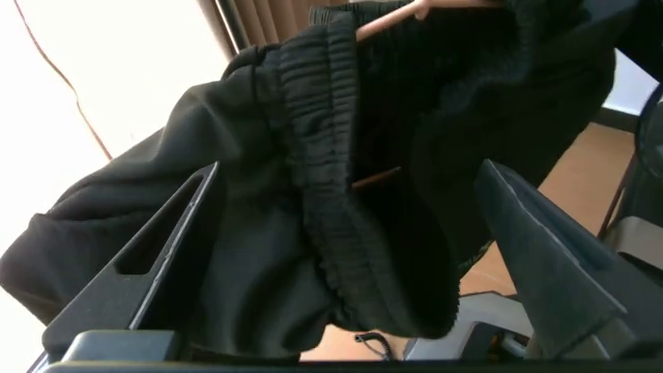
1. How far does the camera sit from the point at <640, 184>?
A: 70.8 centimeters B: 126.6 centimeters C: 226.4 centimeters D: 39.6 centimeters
D
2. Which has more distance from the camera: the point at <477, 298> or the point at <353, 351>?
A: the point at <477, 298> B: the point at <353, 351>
B
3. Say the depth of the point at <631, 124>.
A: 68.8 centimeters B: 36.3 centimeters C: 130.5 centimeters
C
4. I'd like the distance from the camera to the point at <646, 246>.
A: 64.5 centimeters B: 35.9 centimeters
B
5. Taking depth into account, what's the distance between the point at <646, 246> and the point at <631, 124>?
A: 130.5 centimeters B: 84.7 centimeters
A
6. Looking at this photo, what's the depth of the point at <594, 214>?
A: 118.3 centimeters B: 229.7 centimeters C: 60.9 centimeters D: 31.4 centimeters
A
